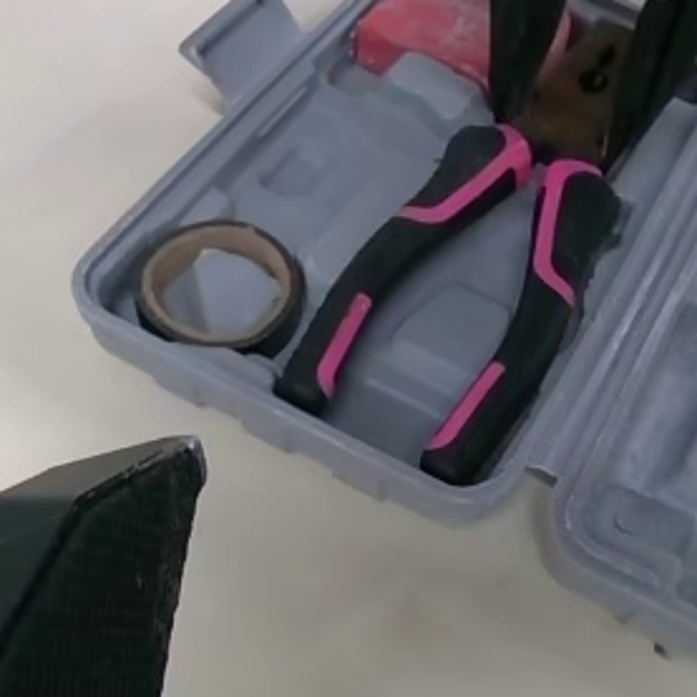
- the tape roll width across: 42 millimetres
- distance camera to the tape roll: 264 millimetres
